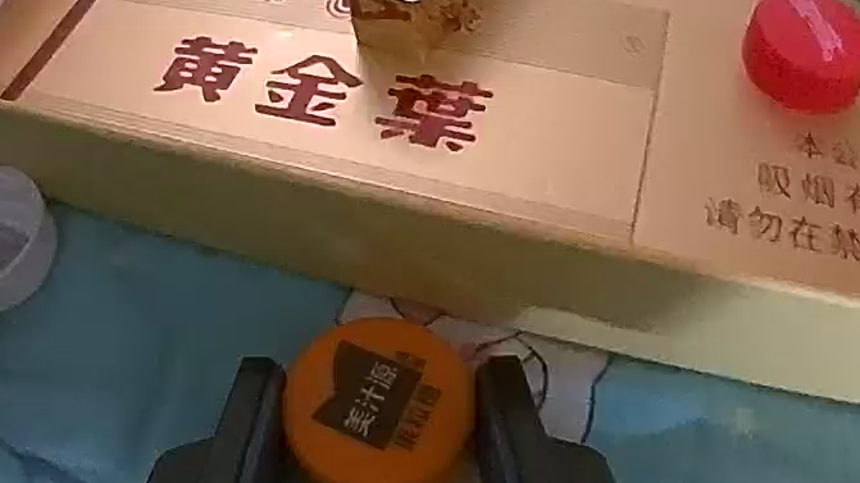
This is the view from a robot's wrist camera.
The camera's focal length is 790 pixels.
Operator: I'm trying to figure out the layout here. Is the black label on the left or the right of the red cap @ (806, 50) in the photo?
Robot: left
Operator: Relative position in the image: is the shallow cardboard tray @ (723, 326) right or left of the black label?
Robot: right
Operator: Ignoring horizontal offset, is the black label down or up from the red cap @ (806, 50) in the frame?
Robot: down
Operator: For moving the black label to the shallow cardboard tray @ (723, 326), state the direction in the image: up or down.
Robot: up
